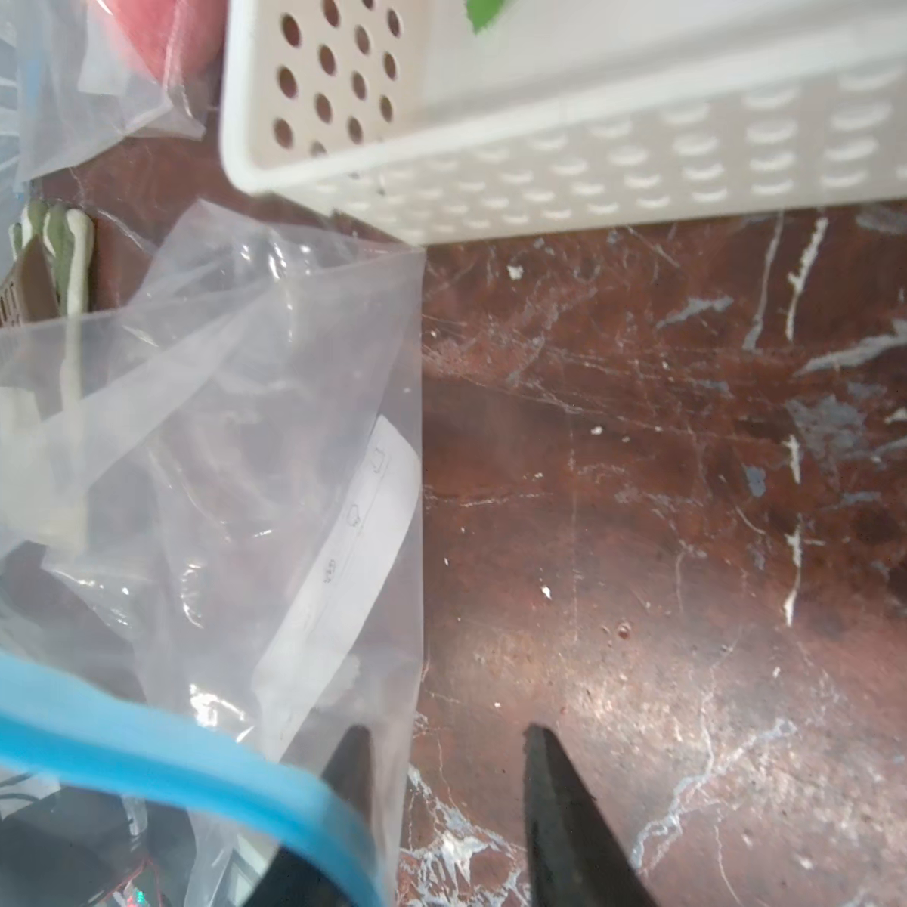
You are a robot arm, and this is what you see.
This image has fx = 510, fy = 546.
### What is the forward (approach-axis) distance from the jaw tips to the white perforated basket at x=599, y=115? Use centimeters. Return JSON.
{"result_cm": 5.5}

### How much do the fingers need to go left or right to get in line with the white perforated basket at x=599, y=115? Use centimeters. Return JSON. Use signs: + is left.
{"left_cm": -2.9}

